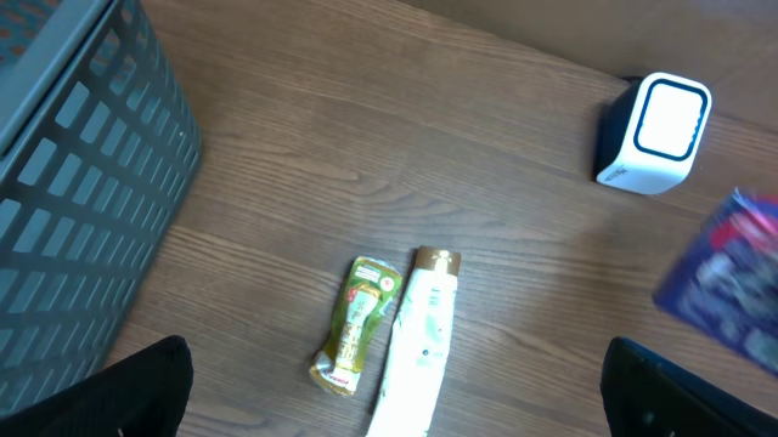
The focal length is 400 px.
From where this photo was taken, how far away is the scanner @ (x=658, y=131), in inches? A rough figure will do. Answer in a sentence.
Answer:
Measured from the camera, the scanner @ (x=658, y=131) is 18 inches away.
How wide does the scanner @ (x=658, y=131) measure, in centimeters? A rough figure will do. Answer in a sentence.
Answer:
A grasp on the scanner @ (x=658, y=131) requires a jaw opening of about 12 centimeters.
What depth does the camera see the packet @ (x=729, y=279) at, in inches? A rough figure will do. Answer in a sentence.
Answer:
The camera sees the packet @ (x=729, y=279) at a depth of 12 inches.
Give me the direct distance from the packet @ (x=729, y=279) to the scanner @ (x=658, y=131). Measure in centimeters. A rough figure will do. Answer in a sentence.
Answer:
Taking depth into account, the packet @ (x=729, y=279) and the scanner @ (x=658, y=131) are 21 centimeters apart.
